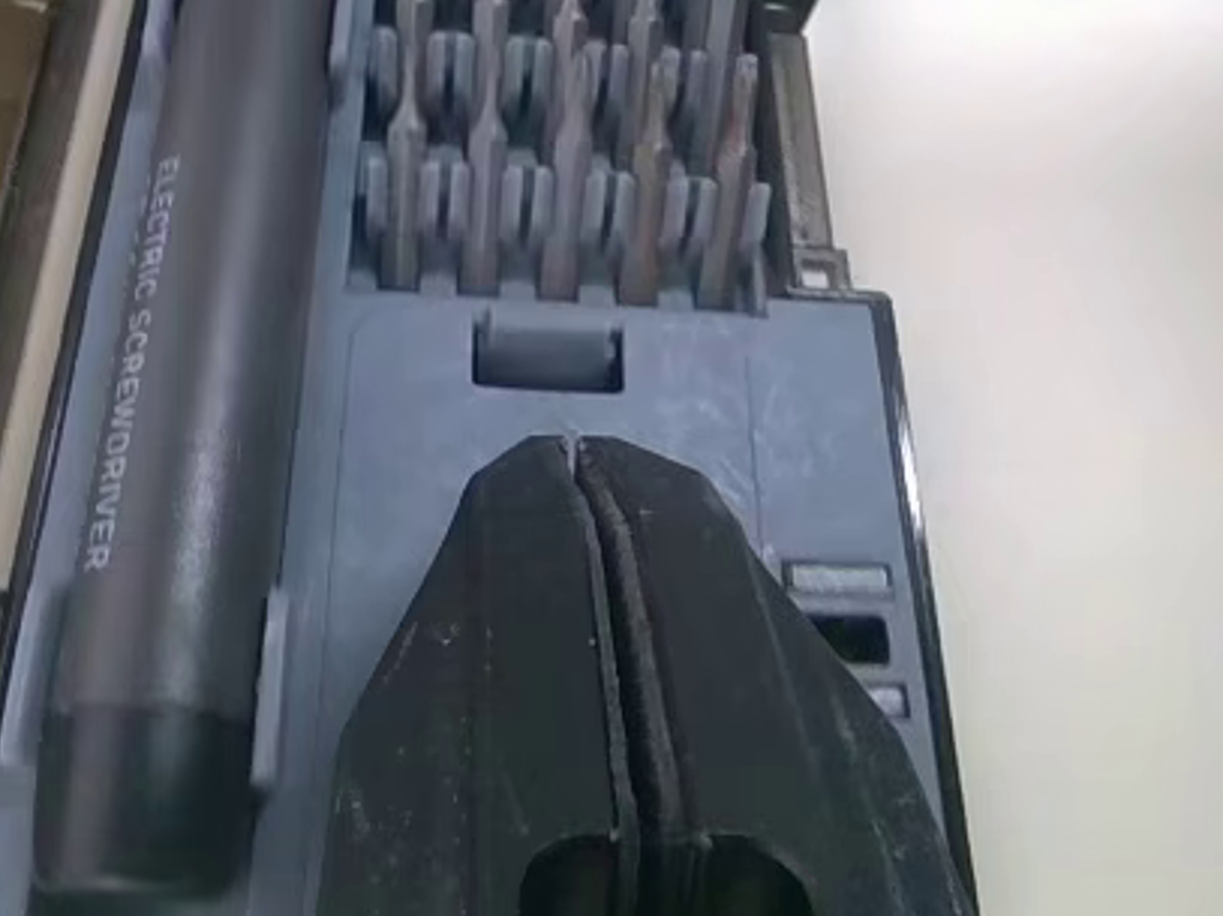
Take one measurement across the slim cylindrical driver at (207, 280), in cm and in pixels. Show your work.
True size ≈ 1.6 cm
Opposite edges: (130, 272), (309, 292)
Size in pixels = sqrt((309 - 130)^2 + (292 - 272)^2) = 180 px
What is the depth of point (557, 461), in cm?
9.5
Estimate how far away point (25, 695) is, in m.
0.097
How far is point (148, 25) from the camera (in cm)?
12.6
